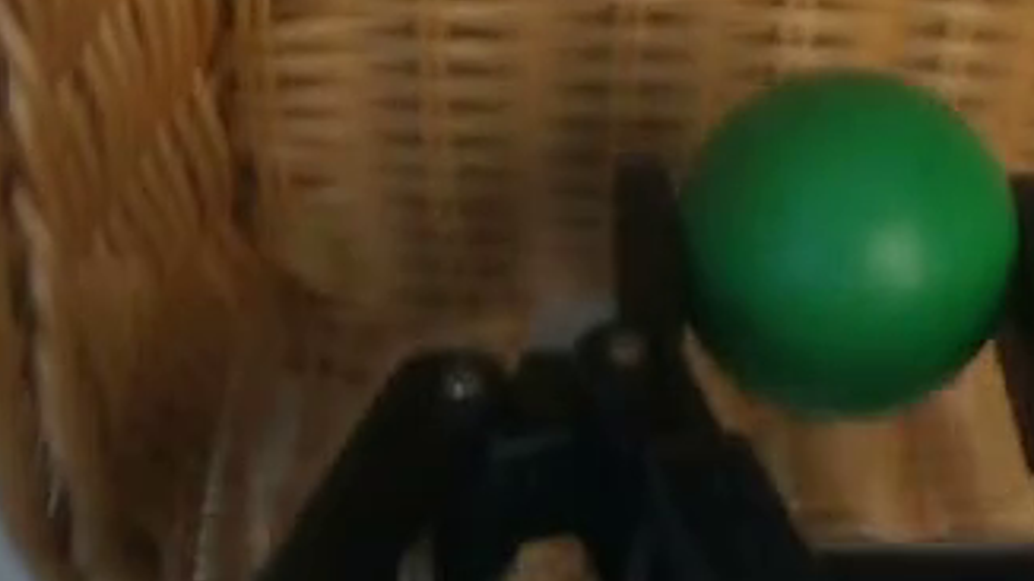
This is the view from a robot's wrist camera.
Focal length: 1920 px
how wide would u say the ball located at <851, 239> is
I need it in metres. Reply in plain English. In reality, the ball located at <851, 239> is 0.035m wide.
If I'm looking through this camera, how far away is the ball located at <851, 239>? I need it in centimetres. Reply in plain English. The range from the camera to the ball located at <851, 239> is 19.6cm.
